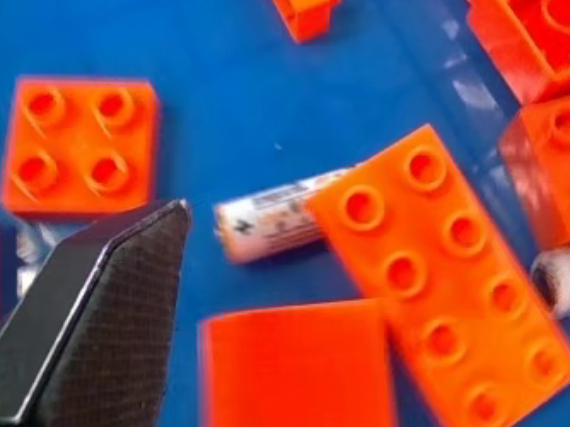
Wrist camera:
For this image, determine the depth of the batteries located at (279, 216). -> 13.9 cm
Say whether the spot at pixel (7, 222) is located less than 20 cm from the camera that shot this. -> Yes
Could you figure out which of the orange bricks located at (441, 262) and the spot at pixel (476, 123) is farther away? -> The spot at pixel (476, 123)
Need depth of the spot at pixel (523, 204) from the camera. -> 15.1 cm
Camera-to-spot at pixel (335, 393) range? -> 12.1 cm
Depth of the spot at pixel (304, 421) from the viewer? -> 11.9 cm
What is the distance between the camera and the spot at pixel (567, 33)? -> 14.3 cm
